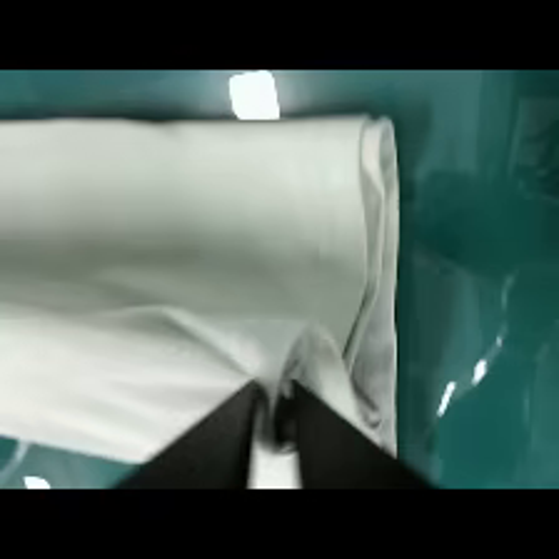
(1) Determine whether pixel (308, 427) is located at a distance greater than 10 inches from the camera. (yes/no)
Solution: no
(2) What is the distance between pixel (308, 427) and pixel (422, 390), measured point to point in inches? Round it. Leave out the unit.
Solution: 5
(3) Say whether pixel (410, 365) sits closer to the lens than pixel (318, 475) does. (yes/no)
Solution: no
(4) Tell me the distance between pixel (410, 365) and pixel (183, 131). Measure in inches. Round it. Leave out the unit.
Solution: 5
